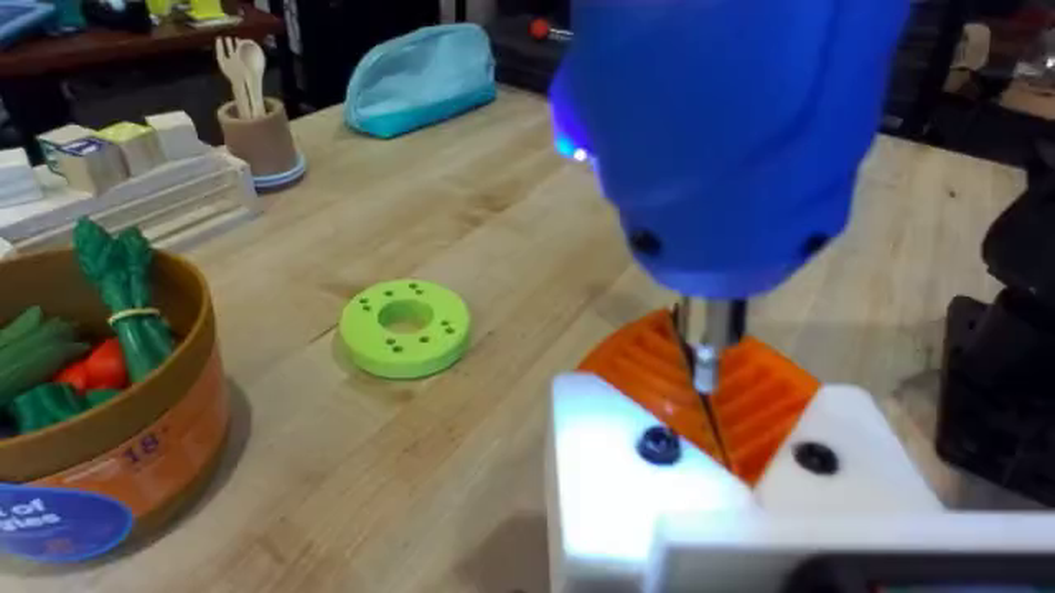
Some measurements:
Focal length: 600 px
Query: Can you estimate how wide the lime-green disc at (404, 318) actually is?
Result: around 9 cm
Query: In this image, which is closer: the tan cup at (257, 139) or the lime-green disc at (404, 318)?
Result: the lime-green disc
